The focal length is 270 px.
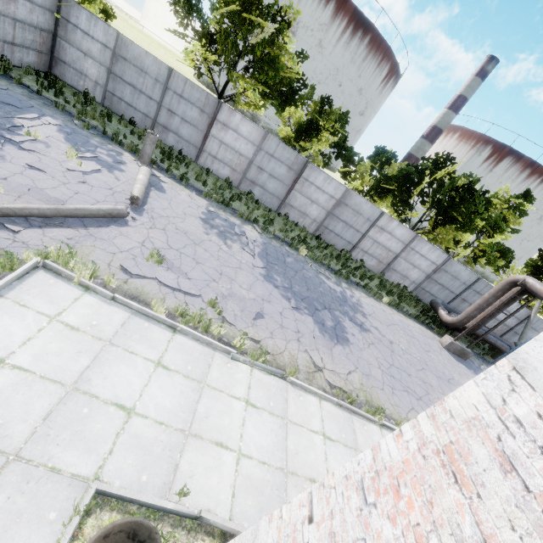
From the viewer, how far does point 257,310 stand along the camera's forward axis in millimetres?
8188

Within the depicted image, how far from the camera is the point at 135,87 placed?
1480cm

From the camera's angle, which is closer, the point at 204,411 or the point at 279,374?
the point at 204,411

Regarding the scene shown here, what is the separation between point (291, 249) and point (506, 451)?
12.8 metres

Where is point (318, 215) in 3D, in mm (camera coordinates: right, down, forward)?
(3049, -3653, 17578)

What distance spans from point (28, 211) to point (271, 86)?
14409 millimetres

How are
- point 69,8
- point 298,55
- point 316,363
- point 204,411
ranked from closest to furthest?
point 204,411 < point 316,363 < point 69,8 < point 298,55

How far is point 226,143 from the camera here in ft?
52.3

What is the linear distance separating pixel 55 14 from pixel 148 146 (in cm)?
898

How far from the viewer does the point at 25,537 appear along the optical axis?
2.97m

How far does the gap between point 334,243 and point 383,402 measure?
11.9m

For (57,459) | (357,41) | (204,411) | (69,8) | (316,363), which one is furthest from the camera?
(357,41)

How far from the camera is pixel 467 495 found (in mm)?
1685

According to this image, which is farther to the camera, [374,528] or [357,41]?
[357,41]

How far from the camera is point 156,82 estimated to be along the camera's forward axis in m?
14.6

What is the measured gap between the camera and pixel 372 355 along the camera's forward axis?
10.2m

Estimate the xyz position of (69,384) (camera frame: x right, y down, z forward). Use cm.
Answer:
(-317, 178, 428)

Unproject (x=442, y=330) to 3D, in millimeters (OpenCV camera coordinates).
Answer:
(10282, 3546, 16328)

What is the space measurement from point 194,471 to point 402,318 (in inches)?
548

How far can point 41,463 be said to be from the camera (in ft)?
11.3

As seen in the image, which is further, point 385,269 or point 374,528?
point 385,269

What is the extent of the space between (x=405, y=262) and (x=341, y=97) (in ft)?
221

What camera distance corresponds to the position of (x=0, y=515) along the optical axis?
299cm
